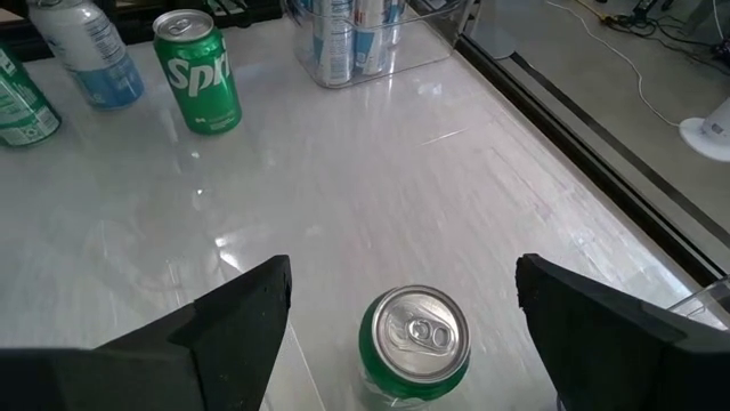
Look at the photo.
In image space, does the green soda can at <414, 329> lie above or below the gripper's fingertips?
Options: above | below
below
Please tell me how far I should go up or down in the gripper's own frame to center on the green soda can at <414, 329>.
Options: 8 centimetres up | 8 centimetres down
8 centimetres down
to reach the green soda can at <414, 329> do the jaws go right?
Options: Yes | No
Yes
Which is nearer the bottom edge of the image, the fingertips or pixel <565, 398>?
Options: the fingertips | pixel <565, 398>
pixel <565, 398>
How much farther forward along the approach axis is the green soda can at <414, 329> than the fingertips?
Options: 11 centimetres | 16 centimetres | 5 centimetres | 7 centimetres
7 centimetres
